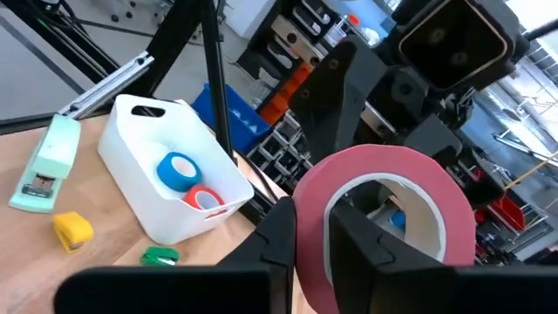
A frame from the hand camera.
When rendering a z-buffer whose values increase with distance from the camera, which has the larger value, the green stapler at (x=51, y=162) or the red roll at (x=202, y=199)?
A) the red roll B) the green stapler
A) the red roll
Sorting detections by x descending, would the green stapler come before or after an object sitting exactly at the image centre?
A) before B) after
B) after
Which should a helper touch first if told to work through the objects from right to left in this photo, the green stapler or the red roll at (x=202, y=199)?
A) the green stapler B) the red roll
B) the red roll
